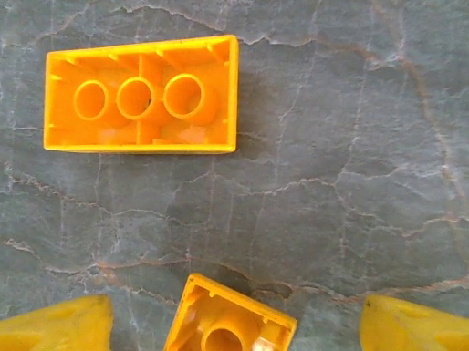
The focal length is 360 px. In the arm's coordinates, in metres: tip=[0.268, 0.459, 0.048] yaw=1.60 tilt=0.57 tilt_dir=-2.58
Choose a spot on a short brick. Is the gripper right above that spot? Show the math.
Short brick: pixel (223, 345)
Spot straight below the gripper: (244, 304)
Error right in the picture ≈ -0.007 m
Error up in the picture ≈ -0.013 m
Picture right, in the arm's axes = (cos(yaw), sin(yaw)) = (cos(1.60), sin(1.60)) = (-0.029, 1.000)
Picture up, in the arm's axes = (-sin(yaw), cos(yaw)) = (-1.000, -0.029)
Move = error right × picture right + error up × picture up = -0.007 × (-0.029, 1.000) + (-0.013) × (-1.000, -0.029) = (0.013, -0.007) m
New position = tip + move = (0.268, 0.459) + (0.013, -0.007) = (0.281, 0.452) m
Length of the move = √(0.013² + (-0.007)²) = 0.015 m
Lined up (within 0.02 m)? 0.015 < 0.02, so yes
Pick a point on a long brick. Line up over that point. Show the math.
Long brick: pixel (140, 95)
Spot straight below the gripper: (244, 304)
Error right in the picture ≈ -0.034 m
Error up in the picture ≈ 0.062 m
Picture right, in the arm's axes = (cos(yaw), sin(yaw)) = (cos(1.60), sin(1.60)) = (-0.029, 1.000)
Picture up, in the arm's axes = (-sin(yaw), cos(yaw)) = (-1.000, -0.029)
Move = error right × picture right + error up × picture up = -0.034 × (-0.029, 1.000) + 0.062 × (-1.000, -0.029) = (-0.061, -0.036) m
New position = tip + move = (0.268, 0.459) + (-0.061, -0.036) = (0.207, 0.423) m
Length of the move = √((-0.061)² + (-0.036)²) = 0.071 m
Lined up to begin with (within 0.02 m)? 0.071 ≥ 0.02, so no
